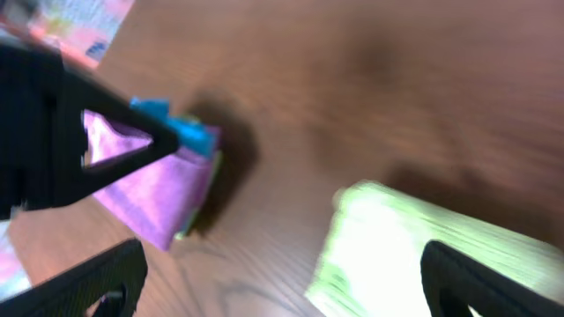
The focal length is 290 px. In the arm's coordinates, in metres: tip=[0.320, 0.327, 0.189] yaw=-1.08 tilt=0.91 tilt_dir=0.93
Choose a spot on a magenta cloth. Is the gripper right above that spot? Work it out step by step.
Magenta cloth: pixel (152, 199)
Going straight down, the gripper lands at: (373, 264)
Error right in the picture ~ -0.225 m
Error up in the picture ~ 0.067 m
Picture right, in the arm's axes = (cos(yaw), sin(yaw)) = (cos(-1.08), sin(-1.08)) = (0.471, -0.882)
Picture up, in the arm's axes = (-sin(yaw), cos(yaw)) = (0.882, 0.471)
Move = error right * picture right + error up * picture up = -0.225 * (0.471, -0.882) + 0.067 * (0.882, 0.471) = (-0.047, 0.230) m
Target = tip + move = (0.320, 0.327) + (-0.047, 0.230) = (0.273, 0.557) m
Distance to move = sqrt((-0.047)**2 + 0.230**2) = 0.235 m
Lined up (within 0.02 m)? 0.235 >= 0.02, so no
